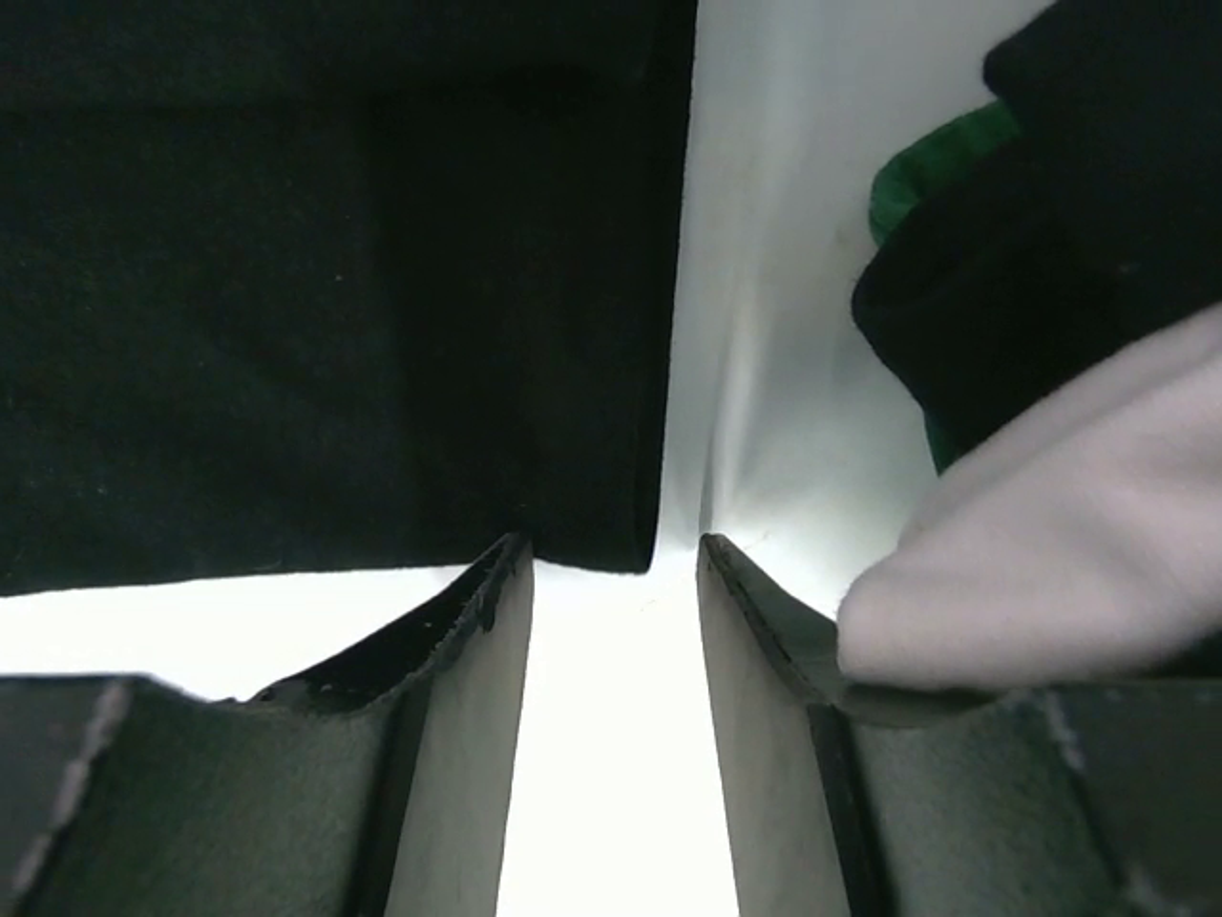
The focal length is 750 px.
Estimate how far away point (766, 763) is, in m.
0.078
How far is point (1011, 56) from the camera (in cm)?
6.2
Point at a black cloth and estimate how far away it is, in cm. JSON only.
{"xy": [346, 333], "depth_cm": 12.5}
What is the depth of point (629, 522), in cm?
14.6
